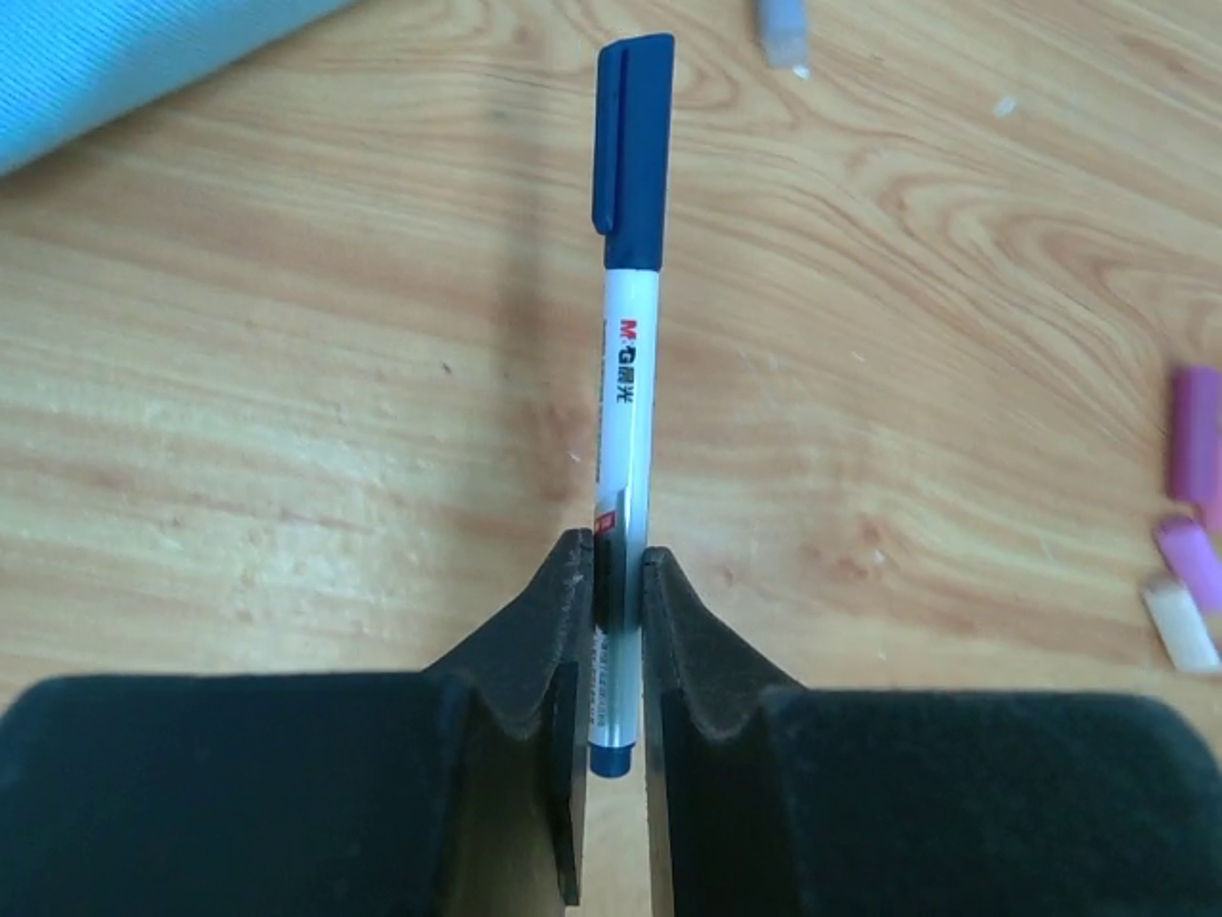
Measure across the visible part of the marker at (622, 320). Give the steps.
True size ≈ 13.6 cm
Opposite edges: (598, 774), (637, 39)
Size in pixels = √((637 - 598)² + (774 - 39)²) = 736 px
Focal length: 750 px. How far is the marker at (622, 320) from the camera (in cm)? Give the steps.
Distance = focal length · true size / size in pixels = 750 · 13.6 / 736 = 13.9 cm
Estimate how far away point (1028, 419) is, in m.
0.222
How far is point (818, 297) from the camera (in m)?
0.203
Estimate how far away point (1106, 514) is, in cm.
23.0
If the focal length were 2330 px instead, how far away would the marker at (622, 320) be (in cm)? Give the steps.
Distance = focal length · true size / size in pixels = 2330 · 13.6 / 736 = 43.1 cm
